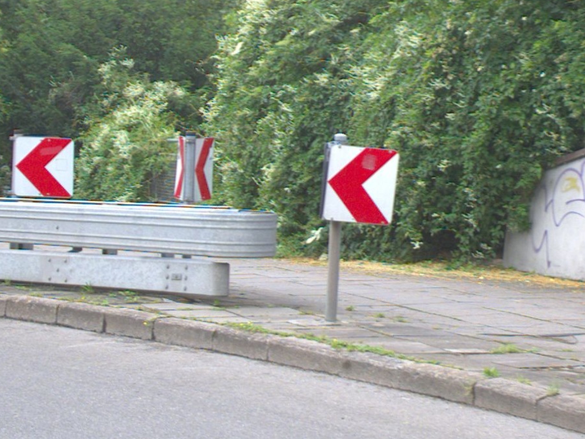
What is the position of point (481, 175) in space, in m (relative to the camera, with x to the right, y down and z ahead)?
(1.77, -0.41, 20.79)

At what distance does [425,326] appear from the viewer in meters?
15.1

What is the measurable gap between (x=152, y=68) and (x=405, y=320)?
22.1 m

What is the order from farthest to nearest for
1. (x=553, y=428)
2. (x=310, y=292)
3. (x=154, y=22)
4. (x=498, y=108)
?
(x=154, y=22)
(x=498, y=108)
(x=310, y=292)
(x=553, y=428)

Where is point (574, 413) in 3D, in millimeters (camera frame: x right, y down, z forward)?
(1476, 1009, 11629)

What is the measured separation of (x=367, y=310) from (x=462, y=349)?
2.43 m

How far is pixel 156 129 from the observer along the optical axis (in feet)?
105

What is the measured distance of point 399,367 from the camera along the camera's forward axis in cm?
1266

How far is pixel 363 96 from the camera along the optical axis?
22.6 metres

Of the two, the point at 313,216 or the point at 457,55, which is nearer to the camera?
the point at 457,55

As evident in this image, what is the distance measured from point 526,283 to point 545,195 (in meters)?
1.84

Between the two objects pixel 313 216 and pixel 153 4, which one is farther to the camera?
pixel 153 4

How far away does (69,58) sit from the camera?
121 ft

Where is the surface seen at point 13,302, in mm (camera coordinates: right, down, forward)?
(-2139, 629, 17103)

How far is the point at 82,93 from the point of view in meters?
37.2

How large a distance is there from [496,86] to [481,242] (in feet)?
4.99

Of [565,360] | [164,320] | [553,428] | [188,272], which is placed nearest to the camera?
[553,428]

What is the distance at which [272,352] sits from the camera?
1402 cm

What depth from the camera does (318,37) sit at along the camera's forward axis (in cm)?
2311

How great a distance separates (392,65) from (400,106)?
22.7 inches

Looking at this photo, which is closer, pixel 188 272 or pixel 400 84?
pixel 188 272

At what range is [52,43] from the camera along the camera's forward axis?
36940mm

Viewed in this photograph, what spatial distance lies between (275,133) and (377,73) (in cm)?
165
